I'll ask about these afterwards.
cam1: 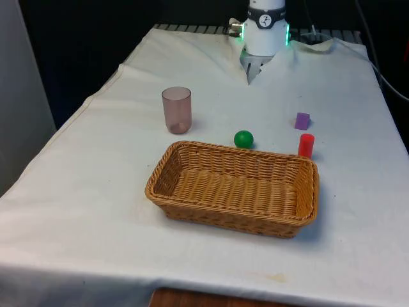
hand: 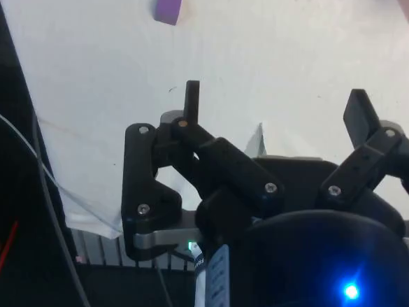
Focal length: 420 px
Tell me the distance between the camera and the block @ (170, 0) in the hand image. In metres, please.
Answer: 0.531 metres
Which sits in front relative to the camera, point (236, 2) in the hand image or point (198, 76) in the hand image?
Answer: Point (236, 2) in the hand image
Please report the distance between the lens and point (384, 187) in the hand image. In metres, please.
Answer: 0.784 metres
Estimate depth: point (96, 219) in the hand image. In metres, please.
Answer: 0.906 metres
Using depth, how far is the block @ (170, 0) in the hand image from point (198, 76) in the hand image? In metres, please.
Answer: 0.130 metres
